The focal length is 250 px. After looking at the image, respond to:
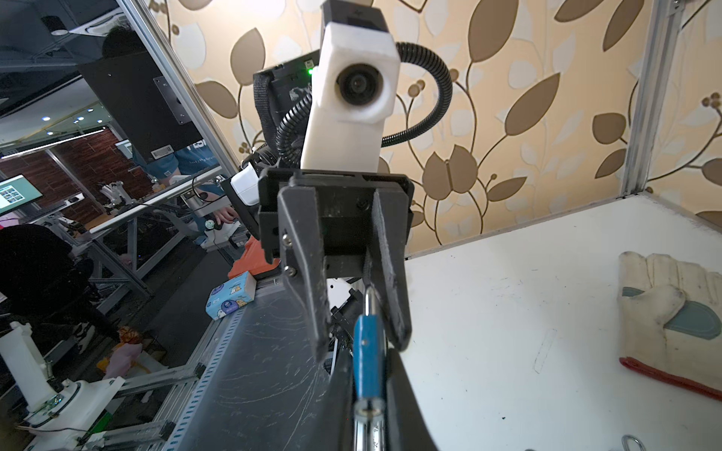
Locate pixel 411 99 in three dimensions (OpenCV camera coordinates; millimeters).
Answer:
(100, -271, 613)

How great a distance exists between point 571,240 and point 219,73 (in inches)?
36.11

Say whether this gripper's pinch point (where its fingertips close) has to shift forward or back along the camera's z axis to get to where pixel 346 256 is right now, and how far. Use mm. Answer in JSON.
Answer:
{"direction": "forward", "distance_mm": 82}

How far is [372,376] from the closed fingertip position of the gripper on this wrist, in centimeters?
1.4

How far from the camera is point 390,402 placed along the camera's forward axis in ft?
0.23

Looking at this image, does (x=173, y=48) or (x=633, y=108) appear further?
(x=633, y=108)

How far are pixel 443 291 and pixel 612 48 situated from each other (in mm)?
638

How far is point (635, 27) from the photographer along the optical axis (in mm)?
546

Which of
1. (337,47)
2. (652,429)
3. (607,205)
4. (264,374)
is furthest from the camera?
(607,205)

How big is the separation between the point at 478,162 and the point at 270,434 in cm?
75.2

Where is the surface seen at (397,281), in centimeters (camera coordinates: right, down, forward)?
(1.3, 2.8, 12.2)

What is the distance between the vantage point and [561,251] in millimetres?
599

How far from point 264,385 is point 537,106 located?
2.950ft

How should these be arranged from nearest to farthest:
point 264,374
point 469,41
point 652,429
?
point 652,429
point 469,41
point 264,374

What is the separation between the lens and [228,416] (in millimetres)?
546

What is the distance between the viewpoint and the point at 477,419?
1.327ft

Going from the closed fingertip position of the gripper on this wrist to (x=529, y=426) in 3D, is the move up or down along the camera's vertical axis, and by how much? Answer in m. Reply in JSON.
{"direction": "down", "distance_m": 0.240}

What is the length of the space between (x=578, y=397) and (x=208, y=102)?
91.6 cm

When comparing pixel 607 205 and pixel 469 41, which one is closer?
pixel 469 41

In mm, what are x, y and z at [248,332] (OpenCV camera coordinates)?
(-351, 307, 730)

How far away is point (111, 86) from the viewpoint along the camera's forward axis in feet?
1.98

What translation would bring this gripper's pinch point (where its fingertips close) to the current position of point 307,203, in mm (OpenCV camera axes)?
(-33, -58, 43)

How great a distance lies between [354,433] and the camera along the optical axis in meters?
0.07

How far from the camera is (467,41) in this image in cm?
55.8

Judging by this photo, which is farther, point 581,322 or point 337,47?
point 581,322

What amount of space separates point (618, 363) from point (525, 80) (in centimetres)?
55.7

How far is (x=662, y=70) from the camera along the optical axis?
557 mm
